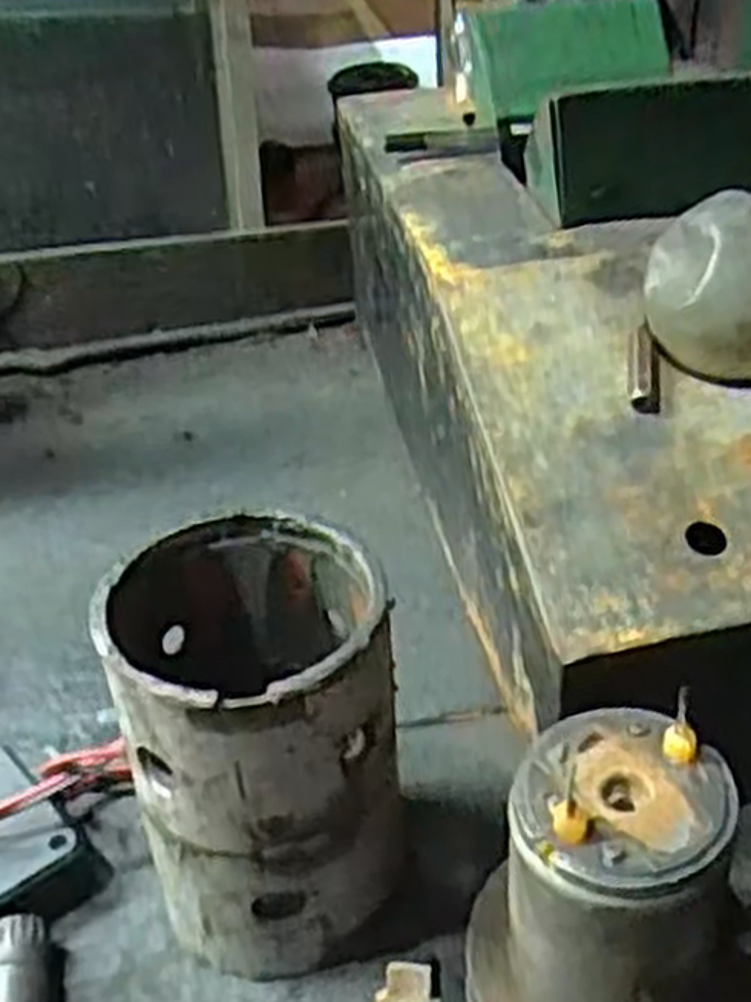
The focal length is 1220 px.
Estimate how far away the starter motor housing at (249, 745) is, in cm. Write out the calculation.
Edges: (206, 519), (326, 965)
True size ≈ 12.0 cm
Apparent size = √((326 − 206)² + (965 − 519)²) = 462 px
Distance = focal length × true size / apparent size = 1220 × 12.0 / 462 = 31.7 cm
